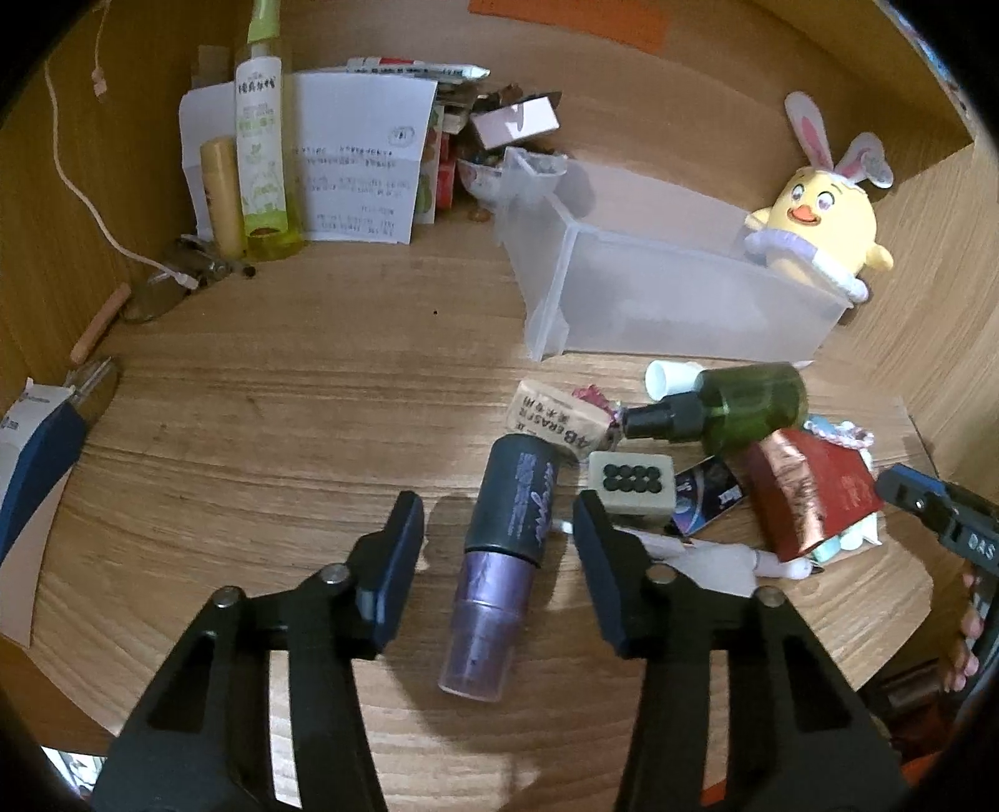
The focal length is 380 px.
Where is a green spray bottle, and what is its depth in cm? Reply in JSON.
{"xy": [737, 403], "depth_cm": 14.7}
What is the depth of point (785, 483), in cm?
12.7
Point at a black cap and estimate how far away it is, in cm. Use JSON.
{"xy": [514, 498], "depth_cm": 11.3}
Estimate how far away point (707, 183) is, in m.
0.390
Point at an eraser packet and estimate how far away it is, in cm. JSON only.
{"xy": [556, 423], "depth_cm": 15.5}
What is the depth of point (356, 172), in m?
0.209
